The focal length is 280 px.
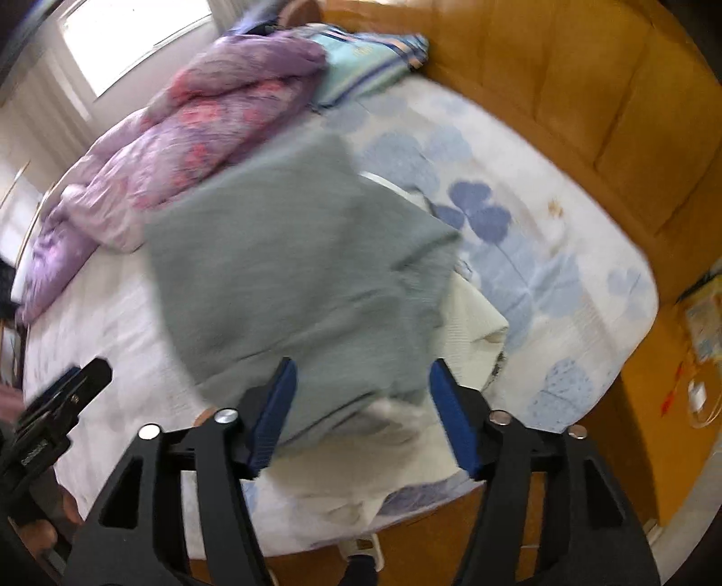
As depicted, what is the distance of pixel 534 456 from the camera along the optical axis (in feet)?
0.181

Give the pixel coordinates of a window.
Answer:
[126,40]

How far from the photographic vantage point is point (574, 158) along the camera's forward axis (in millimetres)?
321

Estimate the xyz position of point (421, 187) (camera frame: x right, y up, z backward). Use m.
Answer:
(0.098, 0.176, -0.429)

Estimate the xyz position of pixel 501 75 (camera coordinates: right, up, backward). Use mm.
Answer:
(264, 415, -351)

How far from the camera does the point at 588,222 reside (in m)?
0.336

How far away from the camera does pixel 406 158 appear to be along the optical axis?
1.526 feet

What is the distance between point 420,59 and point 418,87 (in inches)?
3.37

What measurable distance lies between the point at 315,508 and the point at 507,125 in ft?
2.354

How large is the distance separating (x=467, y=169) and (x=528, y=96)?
19.9 centimetres

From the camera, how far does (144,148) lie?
478 millimetres

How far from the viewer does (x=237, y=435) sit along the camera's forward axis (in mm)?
67

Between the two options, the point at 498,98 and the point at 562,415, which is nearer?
the point at 562,415

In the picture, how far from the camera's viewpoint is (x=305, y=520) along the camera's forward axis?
26.2cm

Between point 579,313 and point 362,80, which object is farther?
point 362,80

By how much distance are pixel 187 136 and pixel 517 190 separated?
0.693 m

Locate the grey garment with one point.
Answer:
(293, 261)

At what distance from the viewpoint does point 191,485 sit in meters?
0.278

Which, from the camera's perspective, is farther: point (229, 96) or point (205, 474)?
point (229, 96)
